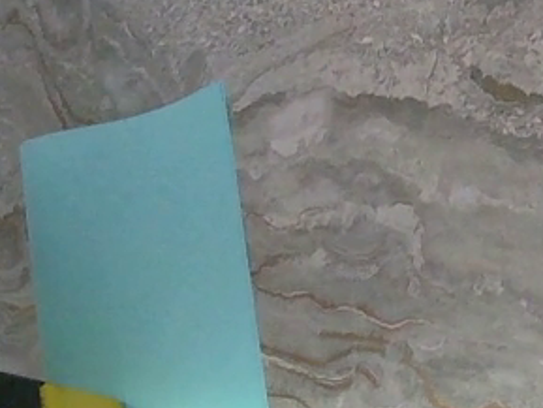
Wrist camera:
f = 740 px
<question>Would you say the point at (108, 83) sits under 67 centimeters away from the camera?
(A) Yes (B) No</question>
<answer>A</answer>
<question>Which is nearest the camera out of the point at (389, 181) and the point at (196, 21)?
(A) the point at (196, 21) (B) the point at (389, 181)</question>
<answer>B</answer>
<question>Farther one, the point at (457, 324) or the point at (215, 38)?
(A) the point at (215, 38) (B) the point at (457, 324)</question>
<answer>A</answer>
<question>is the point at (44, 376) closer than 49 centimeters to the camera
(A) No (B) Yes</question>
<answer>B</answer>
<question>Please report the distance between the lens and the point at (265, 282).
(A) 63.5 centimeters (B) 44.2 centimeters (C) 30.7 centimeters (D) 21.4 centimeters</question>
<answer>D</answer>
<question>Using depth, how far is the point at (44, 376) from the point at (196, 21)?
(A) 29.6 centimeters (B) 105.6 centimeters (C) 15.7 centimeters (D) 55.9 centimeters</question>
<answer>C</answer>
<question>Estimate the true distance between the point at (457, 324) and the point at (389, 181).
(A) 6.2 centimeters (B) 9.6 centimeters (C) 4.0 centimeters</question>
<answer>C</answer>
